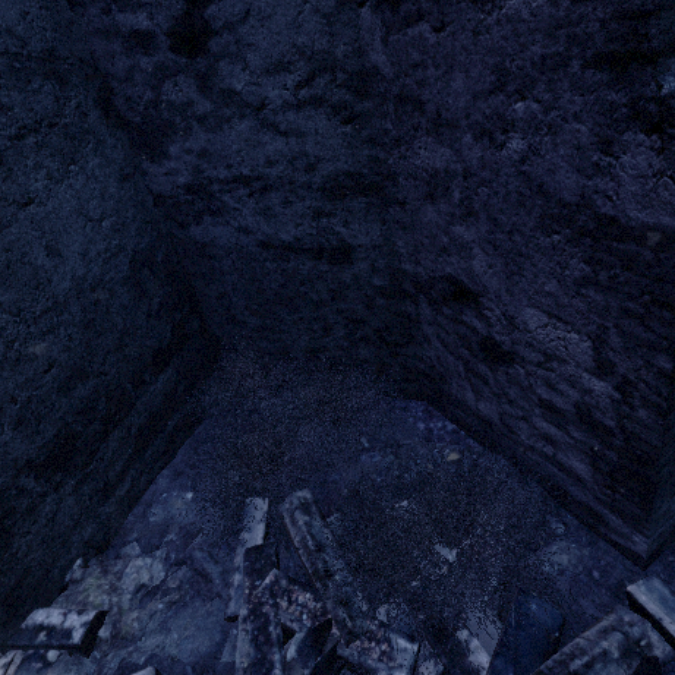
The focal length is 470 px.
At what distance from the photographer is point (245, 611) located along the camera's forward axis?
2655mm

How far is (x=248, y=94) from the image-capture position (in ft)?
9.18

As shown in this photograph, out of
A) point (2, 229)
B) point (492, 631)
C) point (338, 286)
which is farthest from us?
point (338, 286)

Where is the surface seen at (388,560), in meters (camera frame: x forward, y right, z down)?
(2.53, 0.26, 1.12)

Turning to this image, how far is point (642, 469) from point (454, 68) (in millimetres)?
2008

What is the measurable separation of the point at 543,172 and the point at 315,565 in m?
2.31

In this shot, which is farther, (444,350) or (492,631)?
(444,350)

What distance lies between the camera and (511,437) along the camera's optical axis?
3024mm

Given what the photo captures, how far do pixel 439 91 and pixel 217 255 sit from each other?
2.20 meters

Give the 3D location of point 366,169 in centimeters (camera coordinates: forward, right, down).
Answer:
(284, 18, -106)

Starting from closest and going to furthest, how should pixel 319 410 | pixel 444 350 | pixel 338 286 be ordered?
pixel 444 350 → pixel 338 286 → pixel 319 410

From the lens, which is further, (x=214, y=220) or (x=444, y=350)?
(x=214, y=220)

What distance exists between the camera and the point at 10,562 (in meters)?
2.75

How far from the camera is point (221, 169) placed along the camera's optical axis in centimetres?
320

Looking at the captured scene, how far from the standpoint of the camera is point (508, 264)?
2296 mm

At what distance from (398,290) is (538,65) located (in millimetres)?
1796

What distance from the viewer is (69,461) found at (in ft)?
9.97

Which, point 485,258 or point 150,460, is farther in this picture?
point 150,460

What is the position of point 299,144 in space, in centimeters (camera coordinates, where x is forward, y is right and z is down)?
(289, -24, -125)

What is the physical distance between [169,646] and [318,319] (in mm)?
2233

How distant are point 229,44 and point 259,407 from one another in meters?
2.51

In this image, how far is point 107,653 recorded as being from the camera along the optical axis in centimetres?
277

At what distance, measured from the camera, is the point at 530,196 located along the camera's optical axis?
78.4 inches
